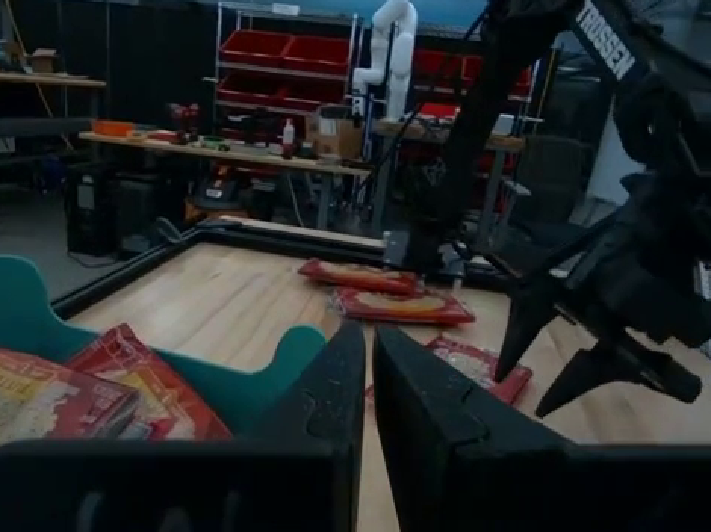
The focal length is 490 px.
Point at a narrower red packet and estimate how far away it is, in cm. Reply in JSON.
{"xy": [353, 275], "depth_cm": 66.8}
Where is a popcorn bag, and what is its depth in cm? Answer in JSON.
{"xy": [176, 416], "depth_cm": 26.2}
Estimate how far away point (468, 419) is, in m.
0.064
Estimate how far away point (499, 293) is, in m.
0.743
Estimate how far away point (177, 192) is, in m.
2.985
